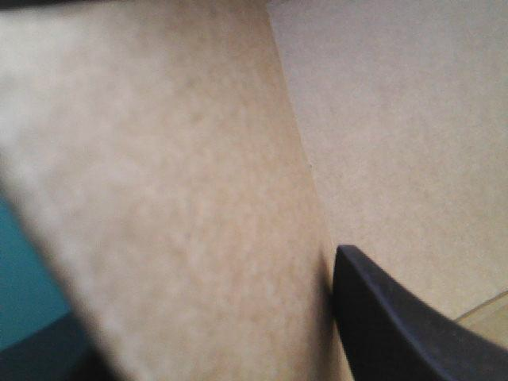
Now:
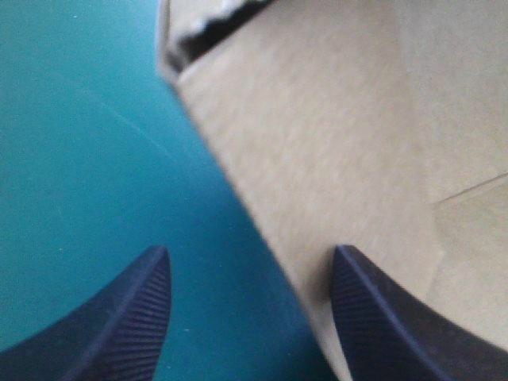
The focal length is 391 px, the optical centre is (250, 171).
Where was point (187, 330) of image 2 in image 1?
out of view
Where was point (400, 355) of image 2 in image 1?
on the gripper
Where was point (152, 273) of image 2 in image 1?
on the gripper
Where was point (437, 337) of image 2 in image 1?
on the gripper
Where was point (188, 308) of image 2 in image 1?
out of view
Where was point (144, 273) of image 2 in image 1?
on the gripper
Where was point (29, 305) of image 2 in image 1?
out of view
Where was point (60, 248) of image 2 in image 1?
out of view
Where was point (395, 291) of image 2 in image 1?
on the gripper
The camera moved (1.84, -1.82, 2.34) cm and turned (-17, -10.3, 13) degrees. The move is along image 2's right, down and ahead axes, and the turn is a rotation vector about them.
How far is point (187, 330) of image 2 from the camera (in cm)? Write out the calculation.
In image 1: out of view, so can't triangulate
Depth ≈ 26.0 cm
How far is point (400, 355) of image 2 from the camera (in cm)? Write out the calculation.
In image 1: it moves with the camera, so can't triangulate
Depth ≈ 7.2 cm
